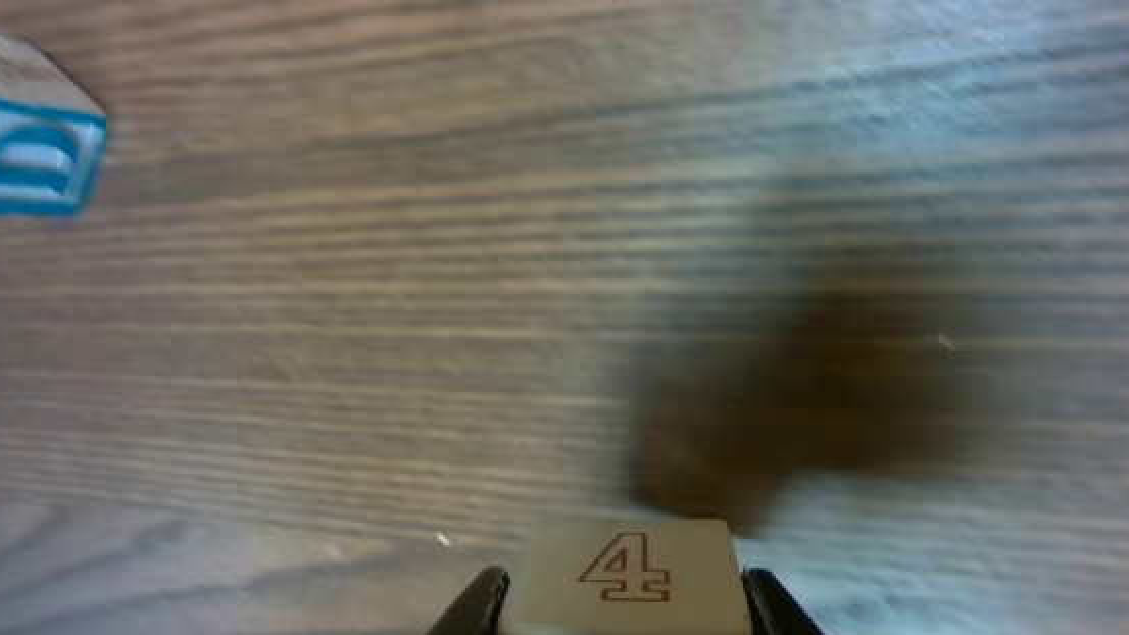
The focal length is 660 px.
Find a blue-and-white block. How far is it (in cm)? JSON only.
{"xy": [41, 123], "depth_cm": 14.6}
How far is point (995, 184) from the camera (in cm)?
10.4
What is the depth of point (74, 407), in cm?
18.3
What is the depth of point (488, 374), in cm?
13.9
